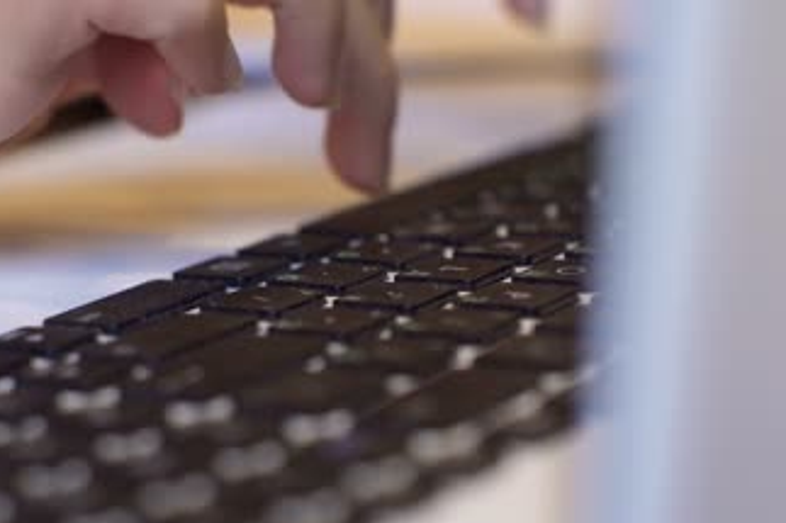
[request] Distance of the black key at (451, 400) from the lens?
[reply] The camera's distance to the black key at (451, 400) comes out to 40.9 centimeters.
